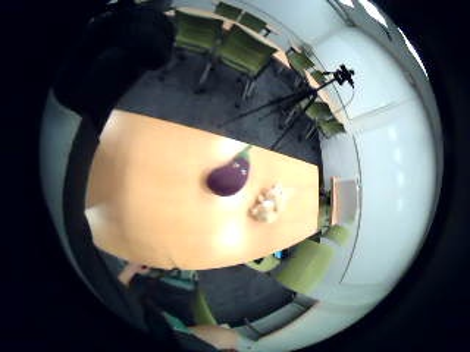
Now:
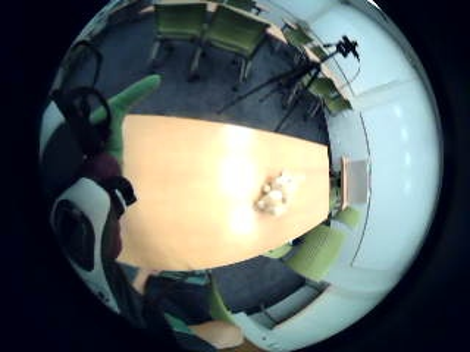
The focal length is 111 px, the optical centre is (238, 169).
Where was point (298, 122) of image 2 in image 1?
[293, 142]
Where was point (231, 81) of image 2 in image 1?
[234, 98]
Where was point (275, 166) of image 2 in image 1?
[269, 179]
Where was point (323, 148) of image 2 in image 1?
[315, 168]
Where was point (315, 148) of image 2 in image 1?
[307, 167]
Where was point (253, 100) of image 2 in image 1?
[253, 118]
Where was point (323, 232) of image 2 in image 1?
[312, 247]
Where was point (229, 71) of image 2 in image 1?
[234, 88]
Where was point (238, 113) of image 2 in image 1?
[238, 129]
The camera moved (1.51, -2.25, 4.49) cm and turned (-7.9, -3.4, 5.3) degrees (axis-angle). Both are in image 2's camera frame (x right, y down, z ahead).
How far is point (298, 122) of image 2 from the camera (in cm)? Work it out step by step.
Same point in image 1: (293, 142)
Lens distortion: too large to triangulate
Depth ≈ 158.1 cm
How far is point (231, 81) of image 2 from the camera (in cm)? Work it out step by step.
Same point in image 1: (234, 98)
Lens distortion: too large to triangulate
Depth ≈ 113.4 cm
